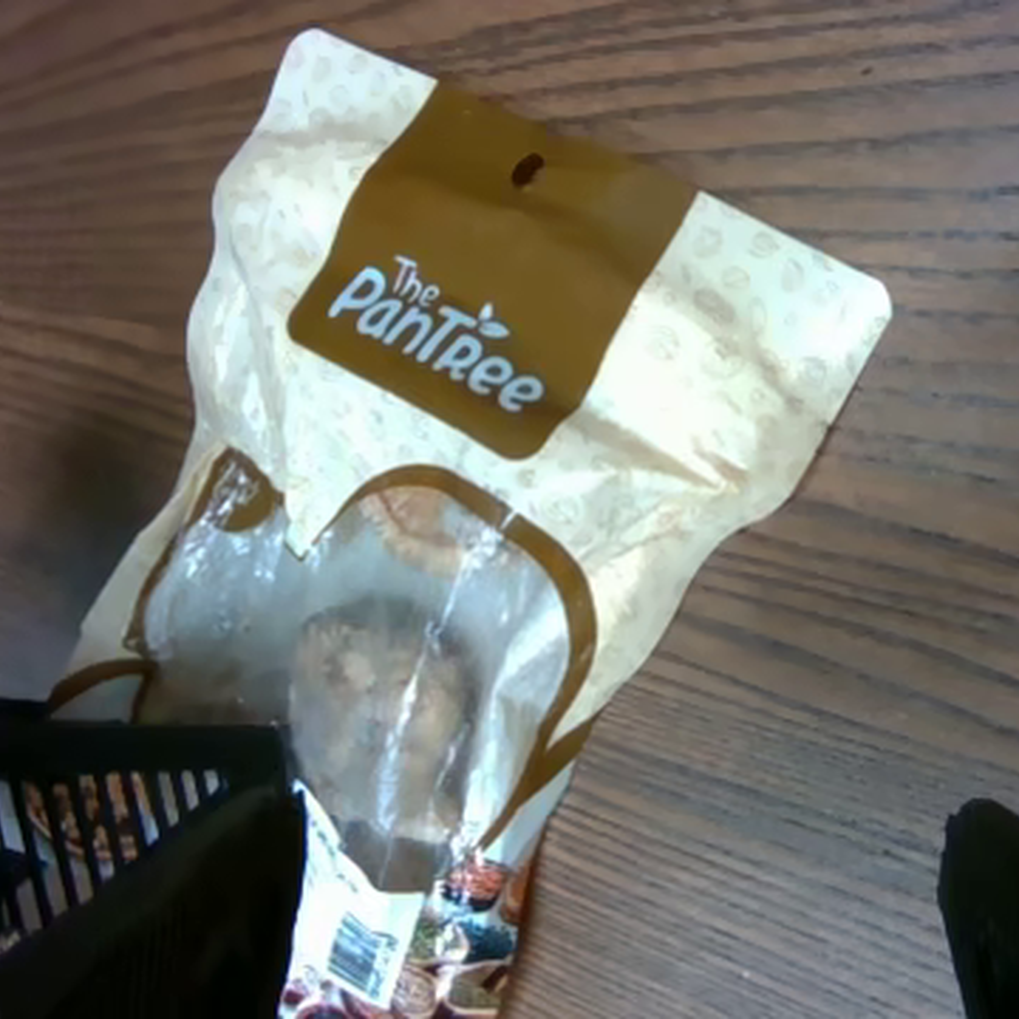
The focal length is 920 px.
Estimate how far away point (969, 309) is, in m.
0.17
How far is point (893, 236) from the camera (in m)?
0.17
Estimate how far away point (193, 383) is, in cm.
23.5
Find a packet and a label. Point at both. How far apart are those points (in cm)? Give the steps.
Packet: at (527, 355), depth ≈ 18.4 cm
Label: at (508, 225), depth ≈ 18.7 cm
Difference in the image plane ≈ 2.7 cm
Depth difference = 18.7 - 18.4 = 0.3 cm
Distance = √(difference in the image plane² + depth difference²) = √(2.7² + 0.3²) = 2.7 cm
